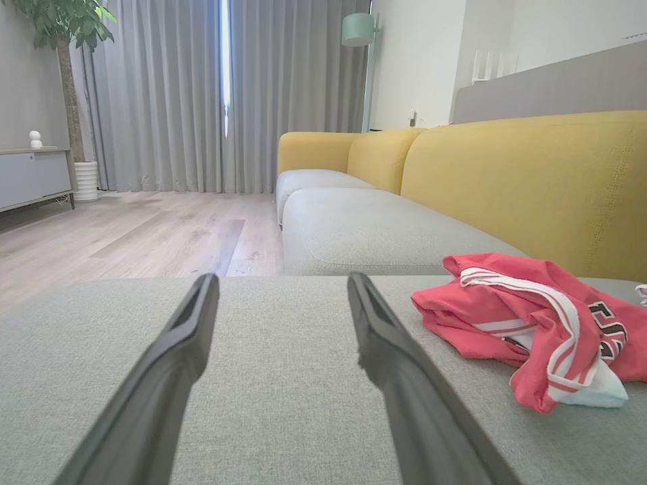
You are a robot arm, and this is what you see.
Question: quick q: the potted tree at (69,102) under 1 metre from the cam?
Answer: No.

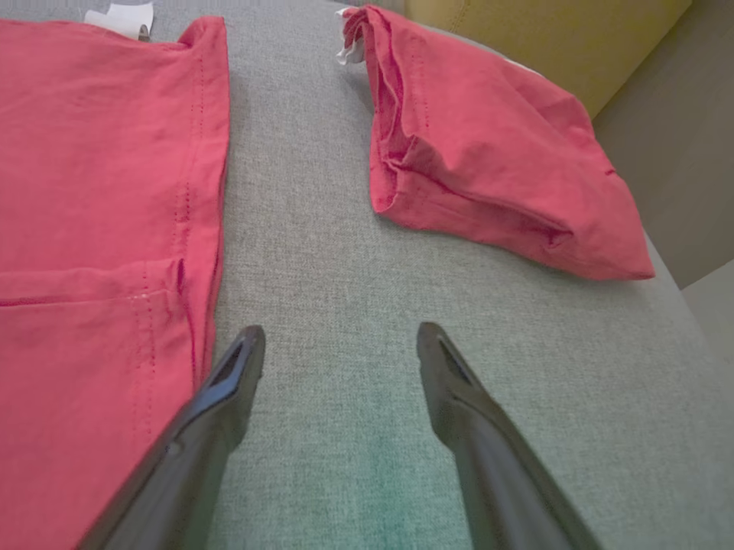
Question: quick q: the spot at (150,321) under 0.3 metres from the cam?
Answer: Yes.

